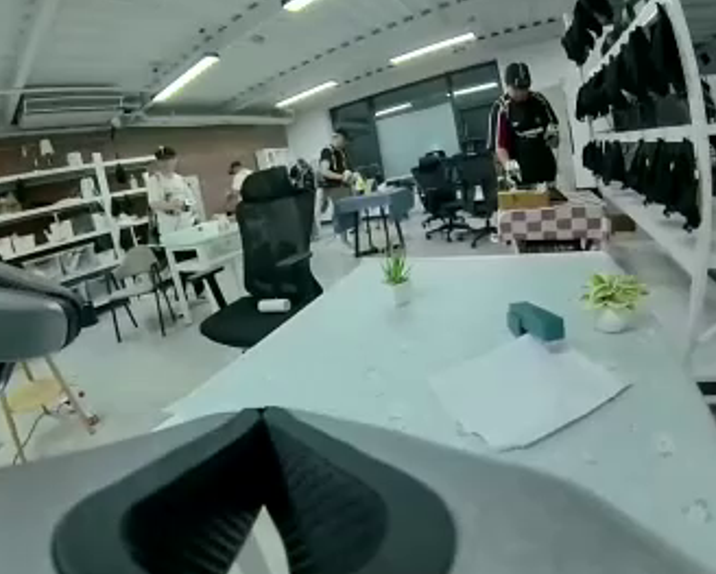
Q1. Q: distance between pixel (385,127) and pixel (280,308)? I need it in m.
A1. 4.95 meters

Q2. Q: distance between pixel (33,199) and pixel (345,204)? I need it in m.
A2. 3.85 meters

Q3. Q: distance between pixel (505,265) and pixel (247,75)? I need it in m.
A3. 5.04 meters

